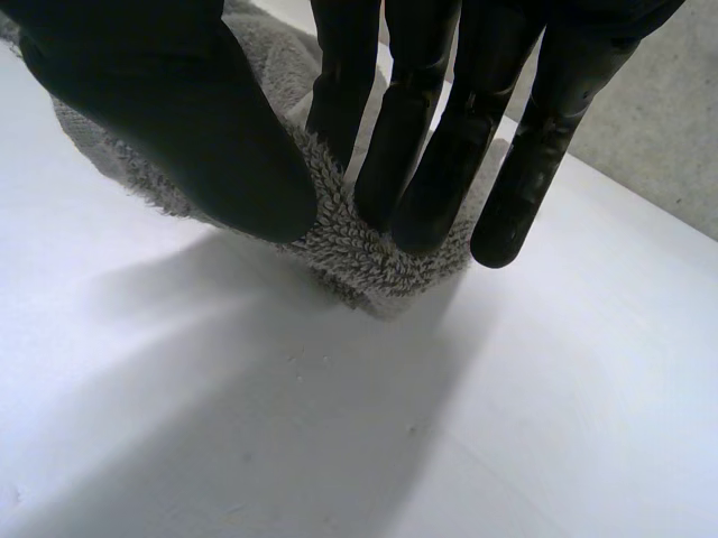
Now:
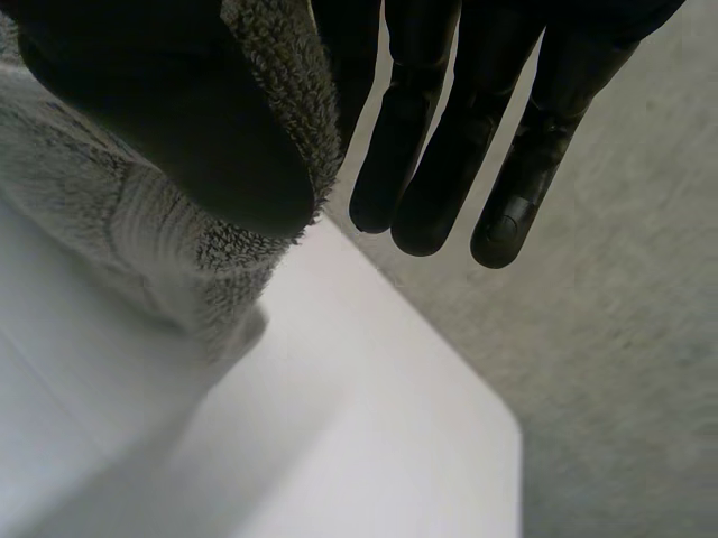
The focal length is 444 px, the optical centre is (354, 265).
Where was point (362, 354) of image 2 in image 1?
[646, 259]
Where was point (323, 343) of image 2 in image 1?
[595, 246]
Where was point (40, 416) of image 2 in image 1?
[303, 343]
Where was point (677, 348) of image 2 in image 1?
out of view
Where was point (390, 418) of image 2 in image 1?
out of view
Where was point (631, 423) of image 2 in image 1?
out of view
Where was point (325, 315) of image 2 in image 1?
[578, 216]
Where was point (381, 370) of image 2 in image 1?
[680, 277]
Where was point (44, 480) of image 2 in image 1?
[342, 439]
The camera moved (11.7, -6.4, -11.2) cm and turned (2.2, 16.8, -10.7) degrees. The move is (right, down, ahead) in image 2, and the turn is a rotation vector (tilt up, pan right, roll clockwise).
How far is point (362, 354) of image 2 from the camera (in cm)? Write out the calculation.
Match in image 1: (646, 259)
Lens distortion: small
With the camera's turn undone = (646, 259) rotated by (-2.2, -16.8, 10.7) degrees = (482, 312)
Parallax in x = 482 − 362 = 120 px
Pixels from centre = 482 − 354 = 128 px
Depth = (focal length × move right − pixels from centre × move ahead) ÷ parallax = (444 × 11.7 − 128 × (-11.2)) ÷ 120 = (5194.8 − (-1433.6)) ÷ 120 = 6628.4 ÷ 120 = 55.2 cm
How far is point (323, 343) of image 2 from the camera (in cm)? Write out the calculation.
Match in image 1: (595, 246)
Lens distortion: small
With the camera's turn undone = (595, 246) rotated by (-2.2, -16.8, 10.7) degrees = (445, 293)
Parallax in x = 445 − 323 = 122 px
Pixels from centre = 445 − 354 = 91 px
Depth = (focal length × move right − pixels from centre × move ahead) ÷ parallax = (444 × 11.7 − 91 × (-11.2)) ÷ 122 = (5194.8 − (-1019.2)) ÷ 122 = 6214 ÷ 122 = 50.9 cm
